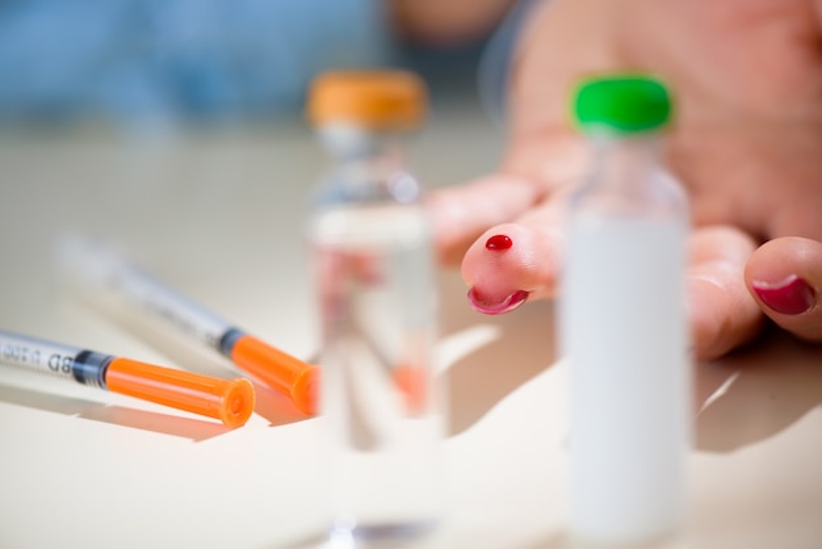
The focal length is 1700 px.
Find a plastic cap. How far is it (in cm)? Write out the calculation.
Location: (183, 390)
Edges: (105, 372), (252, 406)
Span in pixels = √((252 - 105)² + (406 - 372)²) = 151 px
Actual span ≈ 2.5 cm
Distance = focal length · actual span / span in pixels = 1700 · 2.5 / 151 = 28.1 cm
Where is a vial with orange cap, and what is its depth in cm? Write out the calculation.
Location: (374, 311)
Edges: (363, 71), (386, 540)
Span in pixels = √((386 - 363)² + (540 - 71)²) = 470 px
Actual span ≈ 6.7 cm
Distance = focal length · actual span / span in pixels = 1700 · 6.7 / 470 = 24.2 cm
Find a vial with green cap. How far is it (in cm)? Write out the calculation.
Location: (627, 319)
Edges: (623, 75), (627, 540)
Span in pixels = √((627 - 623)² + (540 - 75)²) = 465 px
Actual span ≈ 6.2 cm
Distance = focal length · actual span / span in pixels = 1700 · 6.2 / 465 = 22.7 cm
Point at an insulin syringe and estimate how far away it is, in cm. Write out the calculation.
Location: (187, 318)
Edges: (58, 247), (315, 392)
Span in pixels = √((315 - 58)² + (392 - 247)²) = 295 px
Actual span ≈ 5.7 cm
Distance = focal length · actual span / span in pixels = 1700 · 5.7 / 295 = 32.8 cm
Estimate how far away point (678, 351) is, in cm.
22.8
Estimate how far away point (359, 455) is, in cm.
24.1
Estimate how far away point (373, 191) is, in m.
0.240
